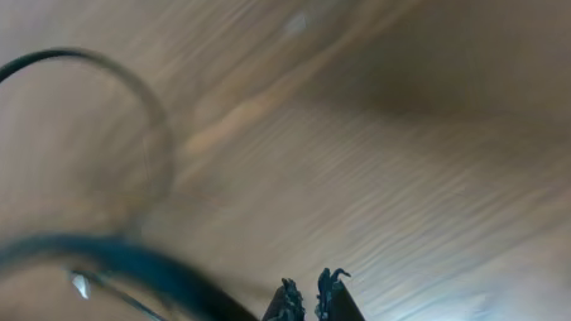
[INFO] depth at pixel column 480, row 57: 257 millimetres.
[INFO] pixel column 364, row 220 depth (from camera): 270 millimetres.
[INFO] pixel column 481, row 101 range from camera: 254 millimetres.
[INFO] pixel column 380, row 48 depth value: 280 millimetres.
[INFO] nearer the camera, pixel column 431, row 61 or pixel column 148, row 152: Pixel column 431, row 61.
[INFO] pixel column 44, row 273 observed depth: 354 millimetres.
